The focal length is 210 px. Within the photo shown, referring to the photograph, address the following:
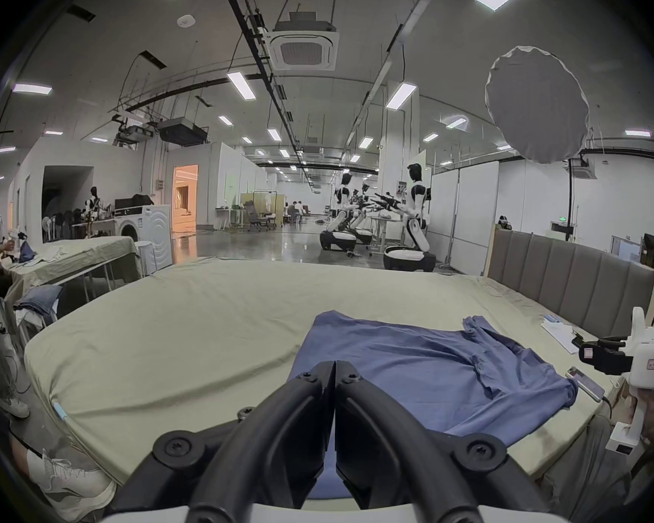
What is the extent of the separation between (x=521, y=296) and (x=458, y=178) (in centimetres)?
305.6

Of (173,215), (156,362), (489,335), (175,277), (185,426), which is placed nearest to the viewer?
(185,426)

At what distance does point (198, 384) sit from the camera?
0.946 feet

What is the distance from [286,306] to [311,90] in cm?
796.8

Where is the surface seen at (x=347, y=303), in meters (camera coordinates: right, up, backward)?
(0.069, -0.142, -0.704)

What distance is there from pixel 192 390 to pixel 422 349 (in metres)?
0.473

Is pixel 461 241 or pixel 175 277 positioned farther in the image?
pixel 461 241

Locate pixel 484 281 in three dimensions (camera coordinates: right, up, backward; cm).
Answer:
(96.9, -11.4, -107.8)

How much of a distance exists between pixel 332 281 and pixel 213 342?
1.961 ft

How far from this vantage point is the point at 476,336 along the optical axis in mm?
476

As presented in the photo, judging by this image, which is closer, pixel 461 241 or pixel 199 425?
pixel 199 425

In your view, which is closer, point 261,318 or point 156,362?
point 156,362

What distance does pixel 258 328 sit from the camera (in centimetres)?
50.1

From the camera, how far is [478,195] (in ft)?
8.479

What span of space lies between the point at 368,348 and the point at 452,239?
363.7 centimetres

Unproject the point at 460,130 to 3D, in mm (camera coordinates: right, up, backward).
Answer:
(5333, 5401, -6484)

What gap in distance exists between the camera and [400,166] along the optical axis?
5.837 m

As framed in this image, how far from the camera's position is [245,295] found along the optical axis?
2.290 ft

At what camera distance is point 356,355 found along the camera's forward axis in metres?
0.406

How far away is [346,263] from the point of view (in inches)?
135.02

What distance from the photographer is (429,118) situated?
20.373ft

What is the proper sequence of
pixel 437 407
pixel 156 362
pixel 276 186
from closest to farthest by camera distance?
pixel 437 407 → pixel 156 362 → pixel 276 186

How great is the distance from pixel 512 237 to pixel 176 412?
1596 millimetres
